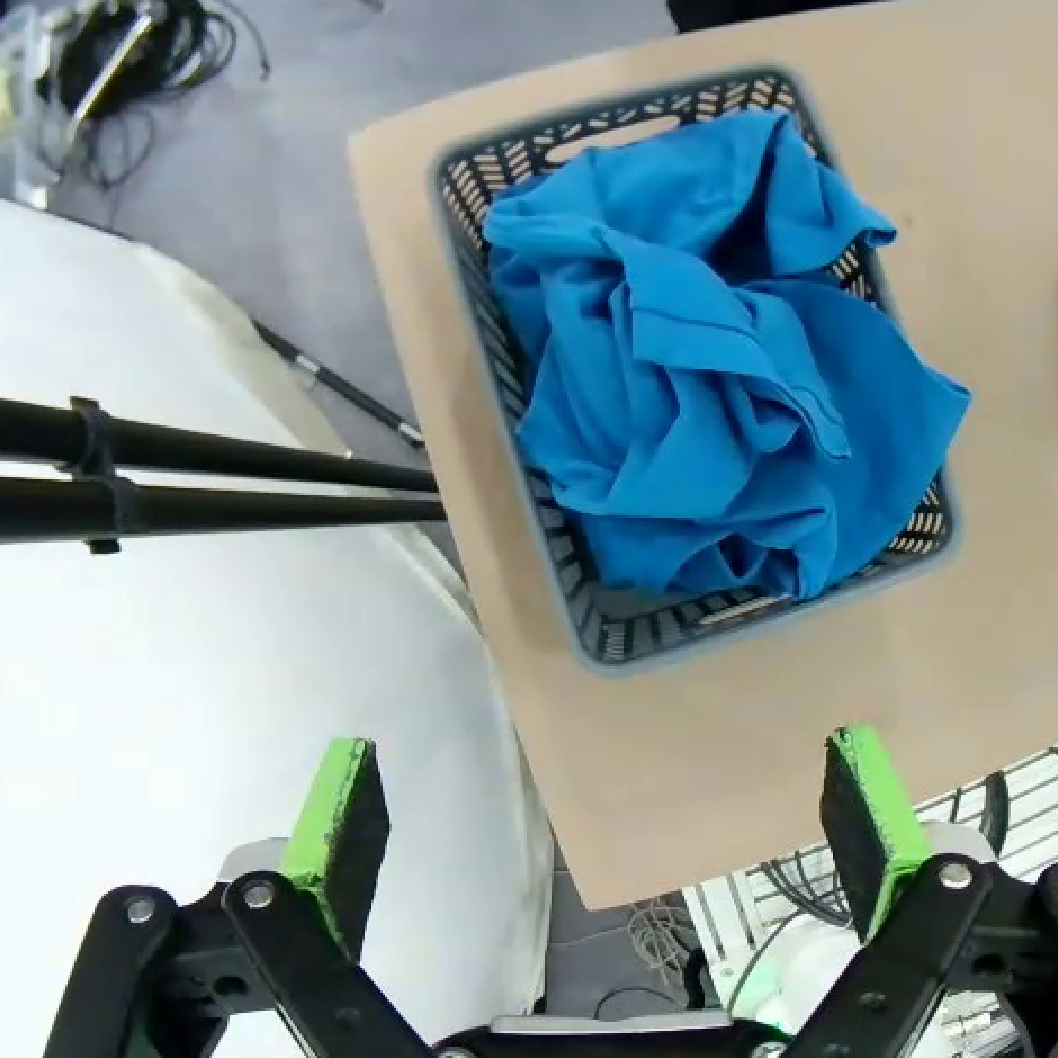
Prompt: Which way does the blue cloth located at [734, 422] travel if it's shoved inward, toward the photo's middle, left or right?
a. left b. right
Response: a. left

Prompt: If this image were displayed normally, would the part of the blue cloth located at [734, 422] show up on the right or left half?
a. right b. left
Response: a. right

